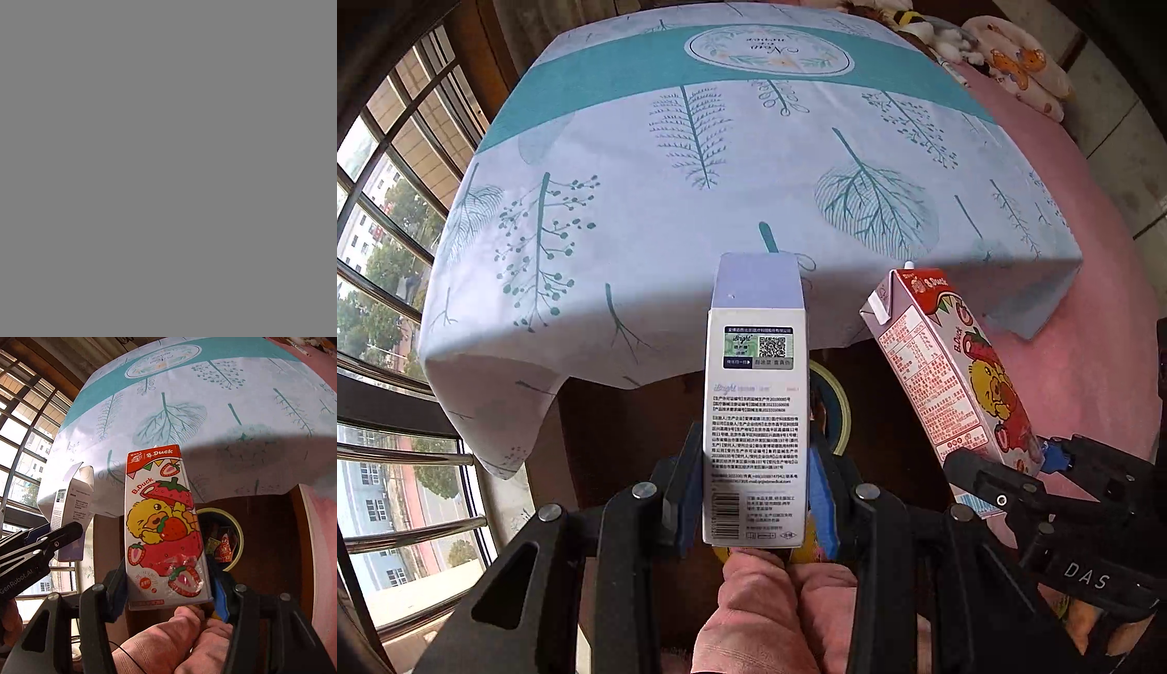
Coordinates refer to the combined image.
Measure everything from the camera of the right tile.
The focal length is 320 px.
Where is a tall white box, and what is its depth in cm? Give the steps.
Pixel: (755, 416)
Endpoints: (704, 400), (807, 400)
Size in the image = 807 − 704 = 103 px
True size ≈ 3.5 cm
Distance = focal length × true size ÷ size in the image = 320 × 3.5 ÷ 103 = 10.9 cm
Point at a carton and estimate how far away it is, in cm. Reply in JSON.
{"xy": [949, 379], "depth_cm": 13.3}
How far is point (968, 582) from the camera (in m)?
0.04
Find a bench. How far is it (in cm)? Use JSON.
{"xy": [700, 207], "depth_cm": 17.1}
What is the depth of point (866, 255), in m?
0.17
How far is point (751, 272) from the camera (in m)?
0.12
